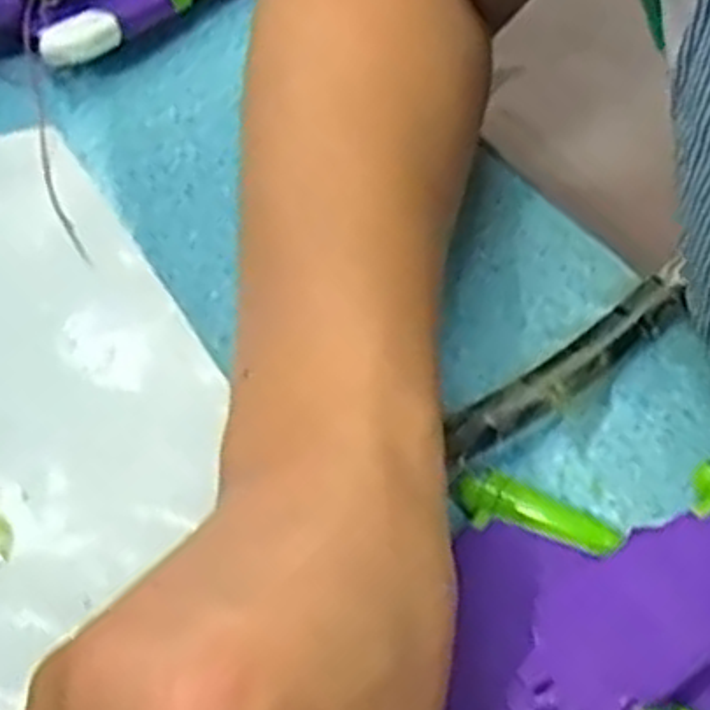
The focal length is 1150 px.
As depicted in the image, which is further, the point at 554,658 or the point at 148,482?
the point at 148,482

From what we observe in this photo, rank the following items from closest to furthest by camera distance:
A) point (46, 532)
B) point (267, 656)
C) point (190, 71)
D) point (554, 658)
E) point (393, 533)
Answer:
point (267, 656) < point (393, 533) < point (554, 658) < point (46, 532) < point (190, 71)

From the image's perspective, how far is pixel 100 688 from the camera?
198 mm

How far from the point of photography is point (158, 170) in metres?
0.405

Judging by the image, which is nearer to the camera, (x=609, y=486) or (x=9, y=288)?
(x=609, y=486)

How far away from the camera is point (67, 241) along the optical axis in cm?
37.4

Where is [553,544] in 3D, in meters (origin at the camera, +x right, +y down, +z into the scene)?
(0.050, 0.048, 0.293)

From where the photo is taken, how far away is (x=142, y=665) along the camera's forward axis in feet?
0.643

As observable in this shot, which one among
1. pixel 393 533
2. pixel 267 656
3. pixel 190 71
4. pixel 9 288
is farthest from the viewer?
pixel 190 71

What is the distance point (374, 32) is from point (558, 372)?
11.0 cm

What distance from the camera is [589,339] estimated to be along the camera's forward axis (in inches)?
13.50

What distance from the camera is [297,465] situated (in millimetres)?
247

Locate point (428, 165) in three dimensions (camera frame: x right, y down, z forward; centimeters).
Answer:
(2.1, -5.3, 31.9)

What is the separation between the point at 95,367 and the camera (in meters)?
0.342

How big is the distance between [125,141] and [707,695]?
0.886ft

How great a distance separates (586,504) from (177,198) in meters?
0.176

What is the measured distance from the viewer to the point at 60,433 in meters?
0.324

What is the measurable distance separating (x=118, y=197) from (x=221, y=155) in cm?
4.1

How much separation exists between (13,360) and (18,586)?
0.080m

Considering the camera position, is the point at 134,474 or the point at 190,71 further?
the point at 190,71

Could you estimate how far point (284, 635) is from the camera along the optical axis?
0.661 ft

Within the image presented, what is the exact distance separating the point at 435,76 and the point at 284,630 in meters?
0.183

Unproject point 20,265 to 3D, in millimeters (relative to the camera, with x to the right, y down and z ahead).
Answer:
(-108, -29, 368)
